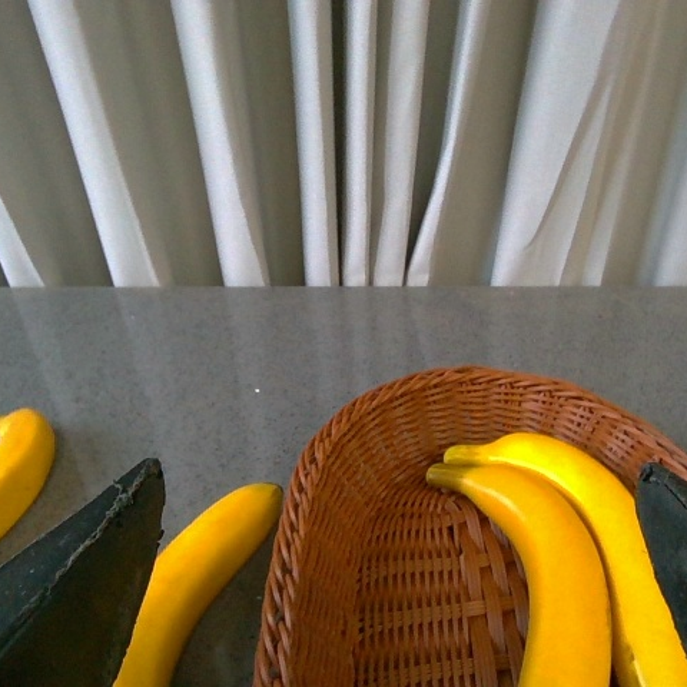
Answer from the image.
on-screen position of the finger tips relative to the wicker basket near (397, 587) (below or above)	Above.
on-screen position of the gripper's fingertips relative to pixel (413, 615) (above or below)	Above.
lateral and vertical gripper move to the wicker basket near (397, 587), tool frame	1.6 cm to the right, then 21.0 cm down.
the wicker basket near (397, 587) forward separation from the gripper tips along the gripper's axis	13.7 cm.
